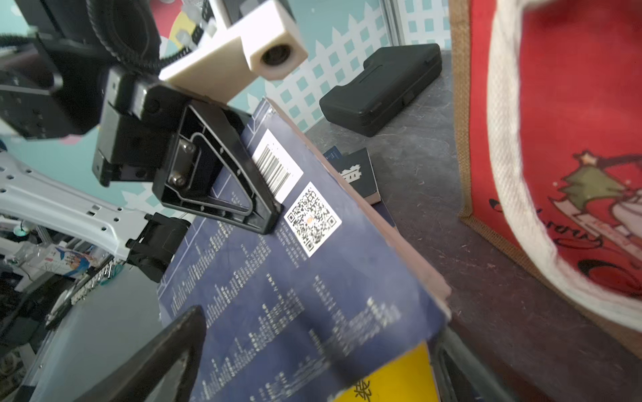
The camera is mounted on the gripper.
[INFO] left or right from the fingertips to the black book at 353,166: Right.
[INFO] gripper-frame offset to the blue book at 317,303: 0.0 cm right, 0.3 cm up, 0.7 cm forward.
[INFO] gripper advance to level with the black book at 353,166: 32.4 cm.
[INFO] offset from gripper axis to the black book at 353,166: 6.4 cm right, 5.1 cm down.
